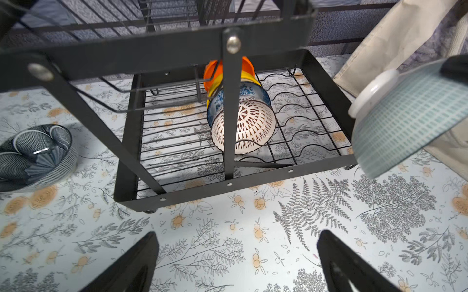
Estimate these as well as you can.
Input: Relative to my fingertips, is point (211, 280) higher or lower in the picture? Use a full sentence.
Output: Point (211, 280) is lower in the picture.
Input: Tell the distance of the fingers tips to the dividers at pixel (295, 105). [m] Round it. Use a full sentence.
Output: The dividers at pixel (295, 105) lies roughly 0.36 m from the fingertips.
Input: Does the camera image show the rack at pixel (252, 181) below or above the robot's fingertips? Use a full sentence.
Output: The rack at pixel (252, 181) appears above the robot's fingertips in the camera image.
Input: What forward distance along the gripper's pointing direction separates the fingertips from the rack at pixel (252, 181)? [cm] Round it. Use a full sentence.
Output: For the fingertips to be even with the rack at pixel (252, 181), the arm must advance 14 cm.
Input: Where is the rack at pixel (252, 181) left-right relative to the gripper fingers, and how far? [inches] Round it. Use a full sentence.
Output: The left-right offset of the rack at pixel (252, 181) with respect to the end effector is 1 in to the right.
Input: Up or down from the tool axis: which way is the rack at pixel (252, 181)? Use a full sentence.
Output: To aim directly at the rack at pixel (252, 181), the end effector must shift, in its own frame, down.
